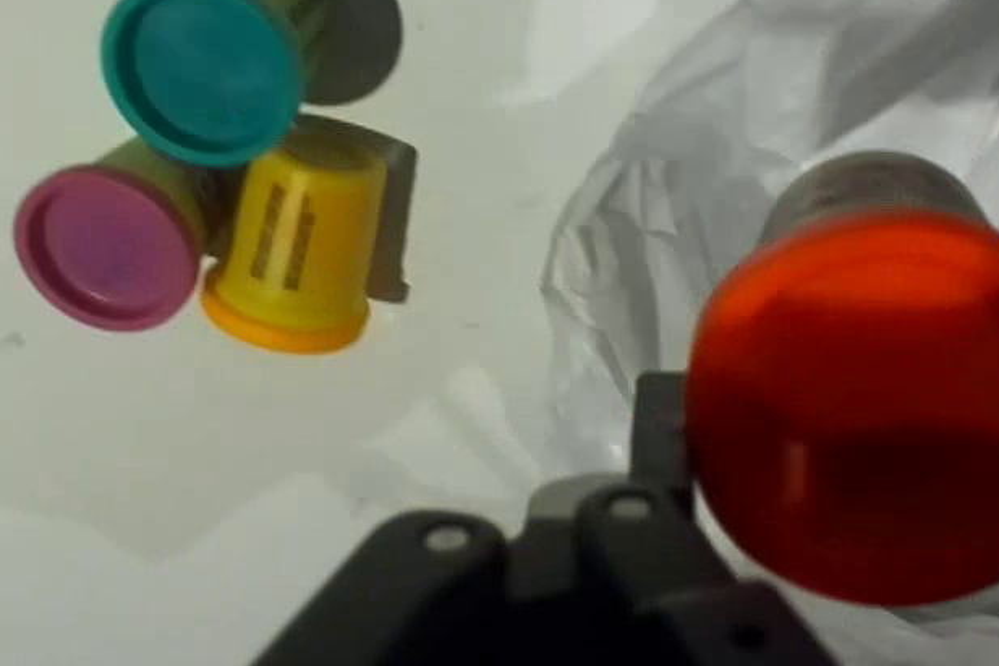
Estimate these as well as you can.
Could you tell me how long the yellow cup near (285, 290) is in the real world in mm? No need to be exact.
67 mm

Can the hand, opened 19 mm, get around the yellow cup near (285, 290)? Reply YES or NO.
NO

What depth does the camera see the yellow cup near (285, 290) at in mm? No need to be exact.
344 mm

